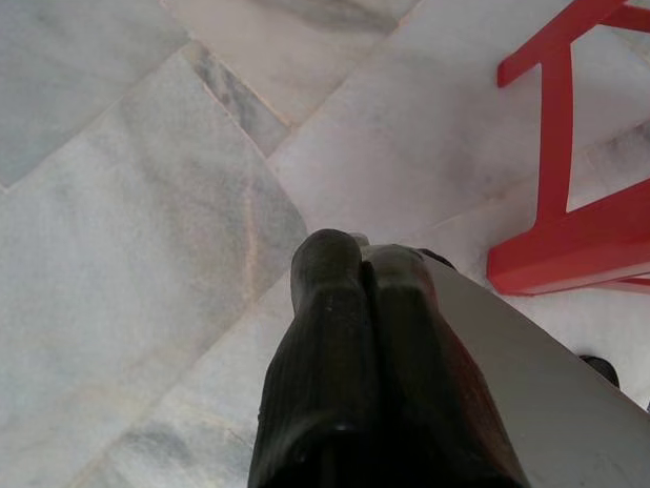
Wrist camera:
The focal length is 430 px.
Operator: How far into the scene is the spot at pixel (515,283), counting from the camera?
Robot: Looks like 49.9 centimeters.
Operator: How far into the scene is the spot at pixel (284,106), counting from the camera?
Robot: Looks like 57.3 centimeters.
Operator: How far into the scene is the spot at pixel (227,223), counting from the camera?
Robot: Looks like 54.8 centimeters.
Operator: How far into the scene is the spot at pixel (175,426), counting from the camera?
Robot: Looks like 50.9 centimeters.
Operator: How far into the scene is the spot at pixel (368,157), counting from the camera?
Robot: Looks like 56.7 centimeters.
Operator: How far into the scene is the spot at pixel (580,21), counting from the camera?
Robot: Looks like 44.0 centimeters.
